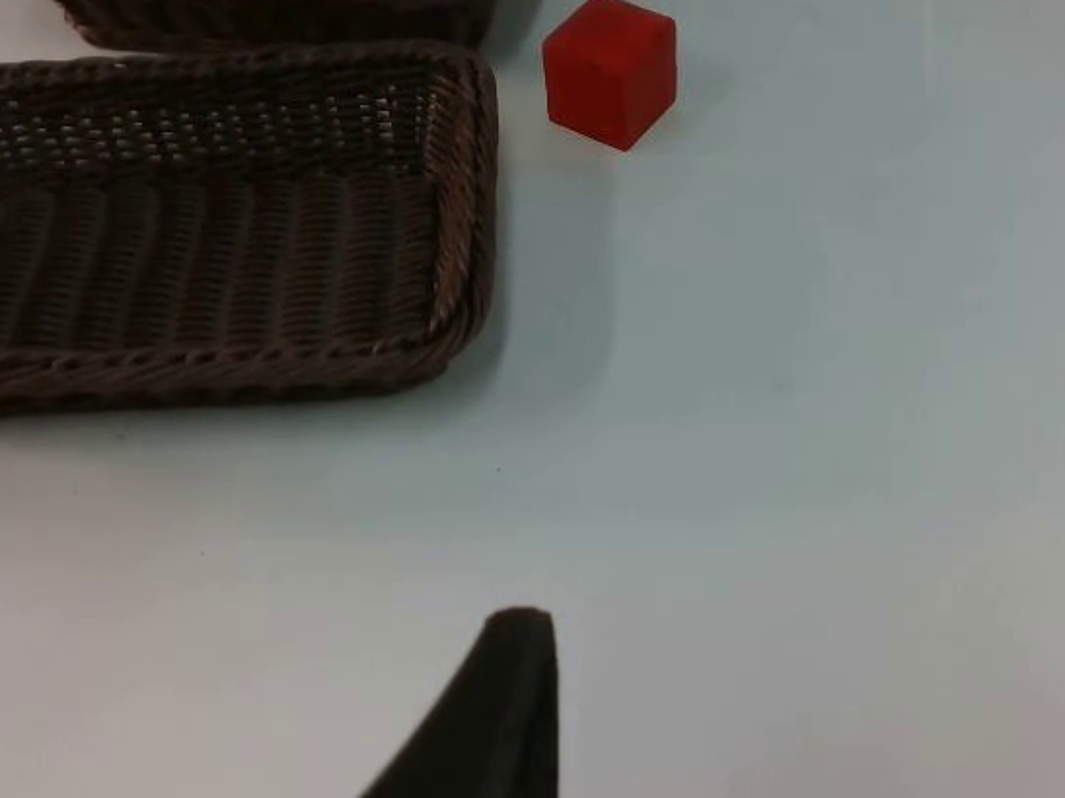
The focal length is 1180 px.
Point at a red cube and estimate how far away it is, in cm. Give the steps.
Pixel: (612, 59)
Edges: (543, 45), (674, 94)
Span in the image = sqrt((674 - 543)^2 + (94 - 45)^2) = 140 px
Physical span: about 7.3 cm
Distance = focal length * physical span / span in the image = 1180 * 7.3 / 140 = 61.5 cm
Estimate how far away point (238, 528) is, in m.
0.460
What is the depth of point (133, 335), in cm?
51.0
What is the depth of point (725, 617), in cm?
42.4
